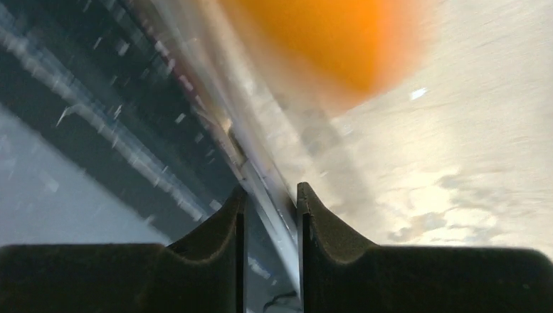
**How far away does the blurred loaf at (327, 30) sit from the point where this was shot, in cm?**
14.3

**At what distance from the camera does the spot at pixel (510, 157) appear, in cm?**
19.0

**Estimate how far from the lens the spot at pixel (432, 22) is. (Unit: cm)**
13.8

**Of the spot at pixel (13, 127) and the spot at pixel (234, 8), is the latter farther from the camera?**
Nope.

**how far apart the blurred loaf at (327, 30) and the spot at pixel (305, 126)
(Unit: cm)**
5.6

